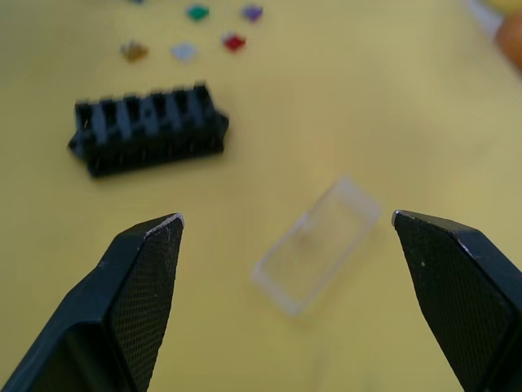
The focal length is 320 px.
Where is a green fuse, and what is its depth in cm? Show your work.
Position in the image: (196, 14)
Edge pixels: (187, 12), (208, 12)
Span in the image = 208 - 187 = 21 px
Actual span ~ 2.0 cm
Depth = focal length * actual span / span in the image = 320 * 2.0 / 21 = 30.5 cm
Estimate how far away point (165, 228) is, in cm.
8.7
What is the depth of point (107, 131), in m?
0.197
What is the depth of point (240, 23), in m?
0.311
